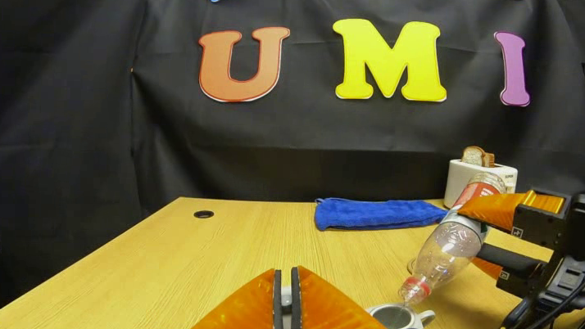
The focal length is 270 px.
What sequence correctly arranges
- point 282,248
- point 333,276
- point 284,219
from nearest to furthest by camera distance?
point 333,276
point 282,248
point 284,219

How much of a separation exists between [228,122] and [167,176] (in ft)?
0.997

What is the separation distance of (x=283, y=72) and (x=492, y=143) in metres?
0.698

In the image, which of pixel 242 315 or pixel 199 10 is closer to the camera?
pixel 242 315

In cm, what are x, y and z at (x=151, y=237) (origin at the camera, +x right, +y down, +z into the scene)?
(-28.4, 16.9, 45.8)

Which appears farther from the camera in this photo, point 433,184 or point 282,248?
point 433,184

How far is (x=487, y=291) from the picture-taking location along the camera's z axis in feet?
0.866

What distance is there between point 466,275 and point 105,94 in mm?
1039

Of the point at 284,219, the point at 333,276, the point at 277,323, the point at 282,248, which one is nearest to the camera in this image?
the point at 277,323

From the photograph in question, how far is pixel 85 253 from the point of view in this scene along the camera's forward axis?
58.1 cm

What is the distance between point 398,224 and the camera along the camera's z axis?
1.829 feet

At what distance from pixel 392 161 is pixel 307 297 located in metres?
0.654

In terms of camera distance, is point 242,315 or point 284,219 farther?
point 284,219

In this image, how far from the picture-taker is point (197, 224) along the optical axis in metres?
0.553

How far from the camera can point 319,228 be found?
0.559 m

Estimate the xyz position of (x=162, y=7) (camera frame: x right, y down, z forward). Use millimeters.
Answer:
(-488, -678, 732)

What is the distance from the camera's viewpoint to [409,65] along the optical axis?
66.1 cm

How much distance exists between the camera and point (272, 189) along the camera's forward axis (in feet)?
2.497

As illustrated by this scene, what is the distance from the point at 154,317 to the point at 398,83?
0.801 m

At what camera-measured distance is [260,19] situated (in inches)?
28.73

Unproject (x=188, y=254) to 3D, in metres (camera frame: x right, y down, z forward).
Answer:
(-0.183, 0.181, 0.409)

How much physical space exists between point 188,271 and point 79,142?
1.885 ft

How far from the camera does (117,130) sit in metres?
0.707
